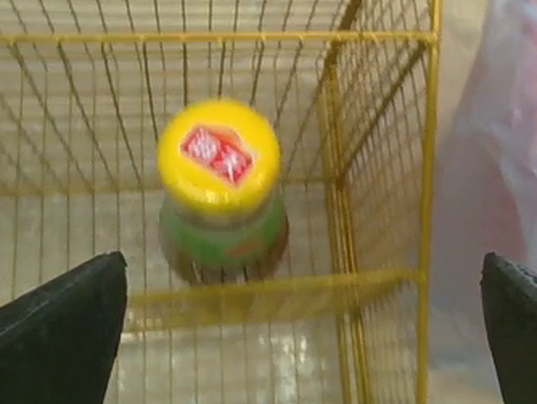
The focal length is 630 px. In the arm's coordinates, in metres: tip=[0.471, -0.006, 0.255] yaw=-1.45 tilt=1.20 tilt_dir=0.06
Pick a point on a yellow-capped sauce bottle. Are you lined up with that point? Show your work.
Yellow-capped sauce bottle: at (221, 218)
Where the gripper would land if lowered vertically: (247, 343)
Error right in the image ≈ -0.020 m
Error up in the image ≈ 0.019 m
Image right, in the arm's axes = (cos(yaw), sin(yaw)) = (cos(-1.45), sin(-1.45)) = (0.121, -0.993)
Image up, in the arm's axes = (-sin(yaw), cos(yaw)) = (0.993, 0.121)
Move = error right × image right + error up × image up = -0.020 × (0.121, -0.993) + 0.019 × (0.993, 0.121) = (0.016, 0.022) m
Target = tip + move = (0.471, -0.006) + (0.016, 0.022) = (0.487, 0.016) m
Distance to move = √(0.016² + 0.022²) = 0.027 m
Lined up (within 0.02 m)? 0.027 ≥ 0.02, so no
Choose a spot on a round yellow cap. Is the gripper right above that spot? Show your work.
Round yellow cap: at (217, 148)
Where the gripper would land if lowered vertically: (247, 343)
Error right in the image ≈ -0.022 m
Error up in the image ≈ 0.036 m
Image right, in the arm's axes = (cos(yaw), sin(yaw)) = (cos(-1.45), sin(-1.45)) = (0.121, -0.993)
Image up, in the arm's axes = (-sin(yaw), cos(yaw)) = (0.993, 0.121)
Move = error right × image right + error up × image up = -0.022 × (0.121, -0.993) + 0.036 × (0.993, 0.121) = (0.033, 0.026) m
Target = tip + move = (0.471, -0.006) + (0.033, 0.026) = (0.504, 0.020) m
Distance to move = √(0.033² + 0.026²) = 0.042 m
Lined up (within 0.02 m)? 0.042 ≥ 0.02, so no
